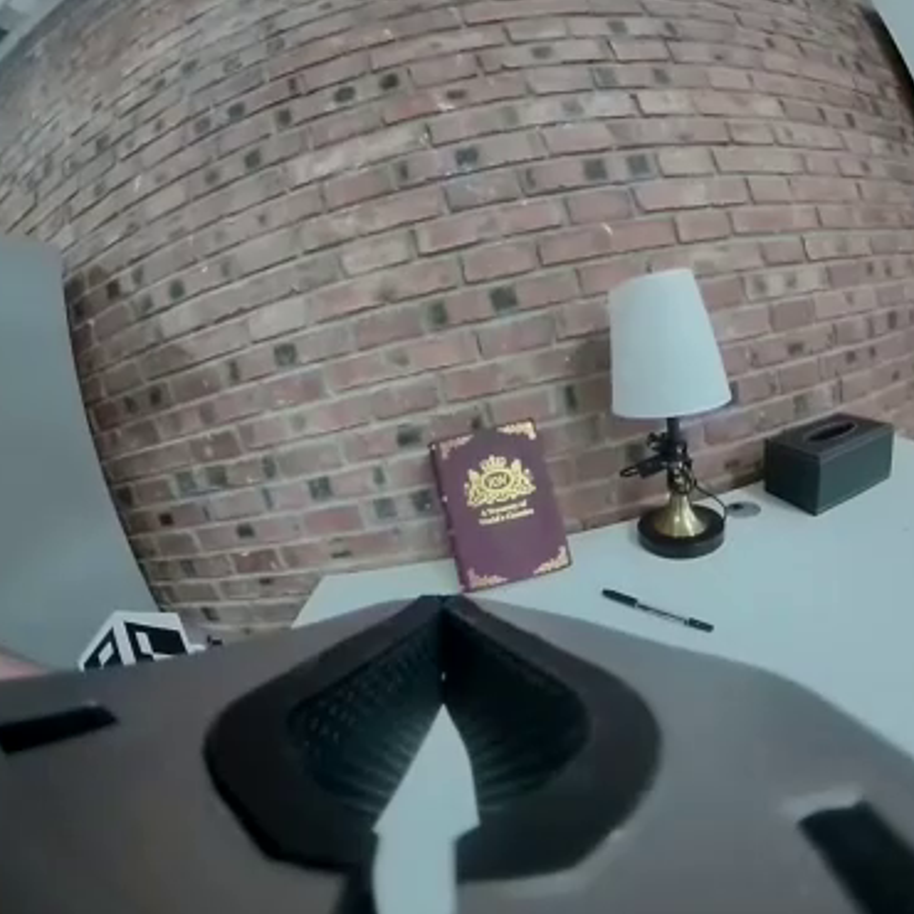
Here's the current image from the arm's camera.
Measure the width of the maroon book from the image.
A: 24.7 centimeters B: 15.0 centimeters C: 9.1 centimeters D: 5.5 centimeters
B
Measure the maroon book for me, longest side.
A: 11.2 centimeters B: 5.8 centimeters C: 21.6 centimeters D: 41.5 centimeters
C
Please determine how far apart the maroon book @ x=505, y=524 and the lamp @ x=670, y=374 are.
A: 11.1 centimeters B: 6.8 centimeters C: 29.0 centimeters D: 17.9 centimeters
C
